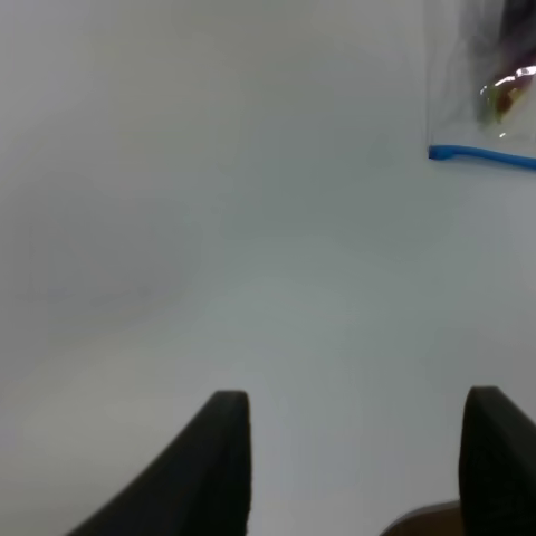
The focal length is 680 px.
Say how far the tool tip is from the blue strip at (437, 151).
0.345 m.
